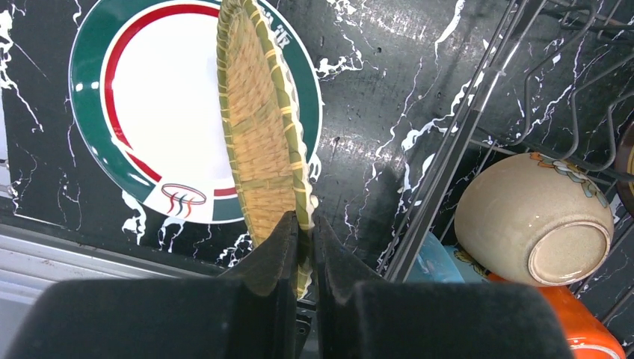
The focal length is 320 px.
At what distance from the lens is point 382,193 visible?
1.020 feet

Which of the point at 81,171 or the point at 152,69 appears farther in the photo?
the point at 81,171

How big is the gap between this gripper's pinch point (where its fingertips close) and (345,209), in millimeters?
173

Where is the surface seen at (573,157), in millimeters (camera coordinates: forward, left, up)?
(291, -239, 23)

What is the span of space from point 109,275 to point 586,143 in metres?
0.501

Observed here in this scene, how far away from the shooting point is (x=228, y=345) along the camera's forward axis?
0.033m

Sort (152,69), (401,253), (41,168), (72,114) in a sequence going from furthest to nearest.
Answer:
(41,168) > (72,114) > (152,69) > (401,253)

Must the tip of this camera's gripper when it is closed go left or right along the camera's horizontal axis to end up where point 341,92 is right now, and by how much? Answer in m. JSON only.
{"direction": "right", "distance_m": 0.028}

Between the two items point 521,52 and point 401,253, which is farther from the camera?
point 521,52

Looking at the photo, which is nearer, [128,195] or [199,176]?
[199,176]

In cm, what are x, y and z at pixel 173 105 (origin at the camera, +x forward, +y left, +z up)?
(26.7, 11.4, 6.4)

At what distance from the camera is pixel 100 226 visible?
1.079ft

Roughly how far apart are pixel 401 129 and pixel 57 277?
15.89 inches

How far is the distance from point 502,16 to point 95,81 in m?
0.322

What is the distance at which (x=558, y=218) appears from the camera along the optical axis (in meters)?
0.223

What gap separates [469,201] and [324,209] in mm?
129

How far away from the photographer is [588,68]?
263 millimetres

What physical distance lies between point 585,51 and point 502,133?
85 mm

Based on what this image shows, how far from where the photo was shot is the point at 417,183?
30.6 centimetres

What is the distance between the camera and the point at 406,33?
25.4 centimetres

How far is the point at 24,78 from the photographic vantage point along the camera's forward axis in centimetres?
27.0

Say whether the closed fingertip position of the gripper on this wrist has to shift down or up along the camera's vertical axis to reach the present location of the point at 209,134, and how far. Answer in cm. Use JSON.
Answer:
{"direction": "up", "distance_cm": 5.9}

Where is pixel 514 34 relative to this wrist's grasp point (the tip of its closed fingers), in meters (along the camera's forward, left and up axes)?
(0.013, -0.106, 0.093)

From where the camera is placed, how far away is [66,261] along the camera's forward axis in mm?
352

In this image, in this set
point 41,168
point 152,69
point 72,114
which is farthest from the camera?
point 41,168

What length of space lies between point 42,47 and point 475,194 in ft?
1.217

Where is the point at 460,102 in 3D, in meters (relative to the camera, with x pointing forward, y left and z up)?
(0.270, -0.126, 0.067)
